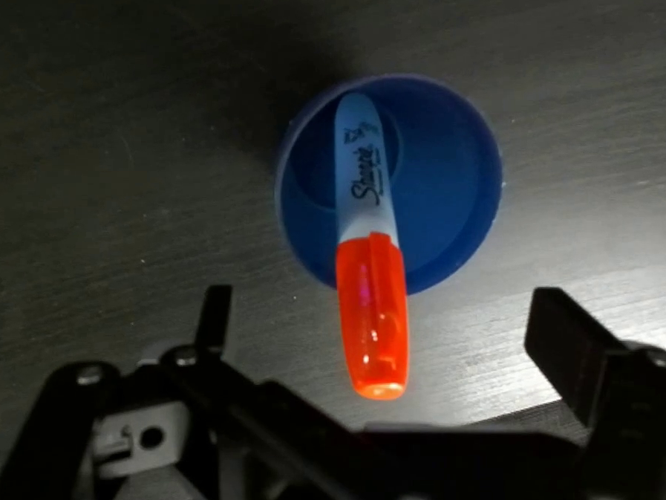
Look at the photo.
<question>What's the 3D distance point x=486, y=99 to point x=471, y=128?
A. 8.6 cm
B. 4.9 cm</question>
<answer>A</answer>
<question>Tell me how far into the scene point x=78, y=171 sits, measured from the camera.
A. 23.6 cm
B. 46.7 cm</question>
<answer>A</answer>
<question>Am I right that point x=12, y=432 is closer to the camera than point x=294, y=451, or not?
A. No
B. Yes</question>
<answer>A</answer>
